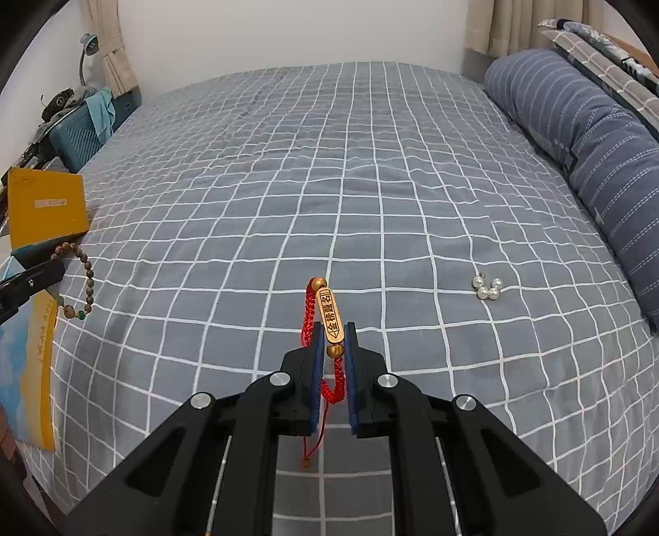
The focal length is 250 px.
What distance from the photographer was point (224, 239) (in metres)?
0.26

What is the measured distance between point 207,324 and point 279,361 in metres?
0.07

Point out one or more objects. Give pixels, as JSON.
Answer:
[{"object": "red cord bracelet", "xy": [329, 317]}]

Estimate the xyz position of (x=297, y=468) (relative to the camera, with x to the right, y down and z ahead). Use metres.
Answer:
(-0.026, 0.132, 0.129)

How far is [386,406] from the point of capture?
66 millimetres

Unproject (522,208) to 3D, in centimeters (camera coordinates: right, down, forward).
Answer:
(27.5, -8.8, 29.4)

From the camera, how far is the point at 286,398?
0.07 metres

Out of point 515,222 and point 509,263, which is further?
point 515,222

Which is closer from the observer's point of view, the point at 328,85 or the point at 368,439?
the point at 368,439

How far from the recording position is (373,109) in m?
0.52

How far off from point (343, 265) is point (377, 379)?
0.16 meters

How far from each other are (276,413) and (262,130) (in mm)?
539

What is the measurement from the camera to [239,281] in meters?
0.22

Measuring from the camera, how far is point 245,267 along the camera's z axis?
0.770 feet

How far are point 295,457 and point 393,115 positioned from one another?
61.9 cm

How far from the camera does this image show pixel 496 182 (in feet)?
1.11

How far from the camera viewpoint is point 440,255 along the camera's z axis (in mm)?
237

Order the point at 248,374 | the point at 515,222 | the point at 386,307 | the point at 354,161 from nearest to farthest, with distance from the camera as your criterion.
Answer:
the point at 248,374
the point at 386,307
the point at 515,222
the point at 354,161
